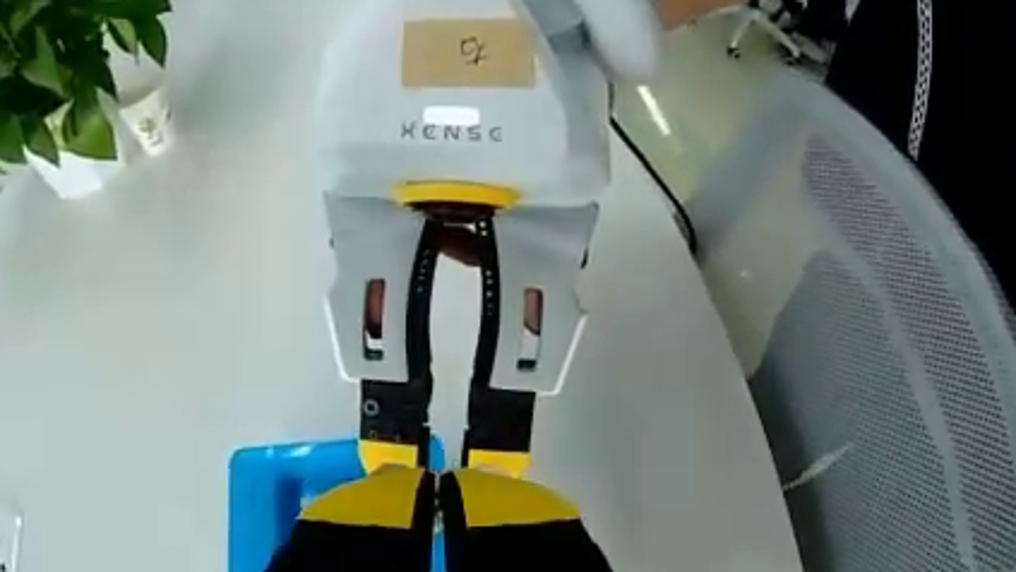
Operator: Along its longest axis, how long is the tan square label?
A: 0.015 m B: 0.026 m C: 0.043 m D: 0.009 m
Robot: B
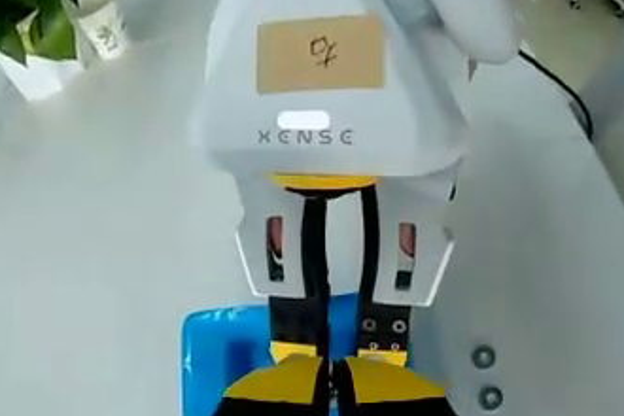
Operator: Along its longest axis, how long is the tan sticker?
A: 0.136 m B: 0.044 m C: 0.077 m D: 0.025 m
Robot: D
